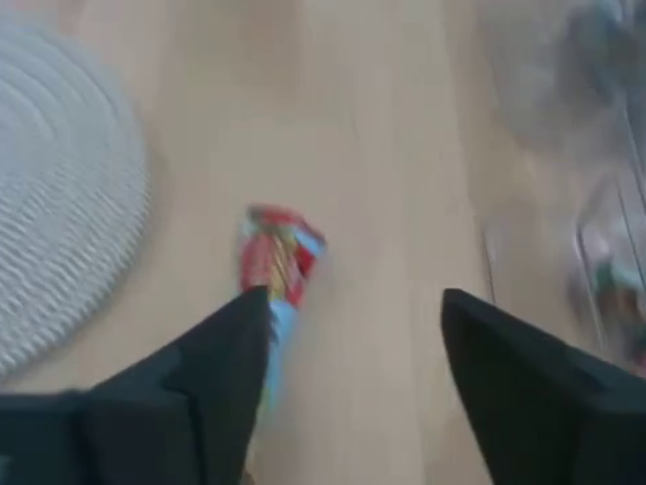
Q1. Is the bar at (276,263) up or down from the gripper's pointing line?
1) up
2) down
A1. 2

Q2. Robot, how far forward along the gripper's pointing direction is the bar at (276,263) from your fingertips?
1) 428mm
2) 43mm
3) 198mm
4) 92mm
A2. 4

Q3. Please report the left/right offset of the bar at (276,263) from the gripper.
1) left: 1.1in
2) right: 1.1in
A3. 1

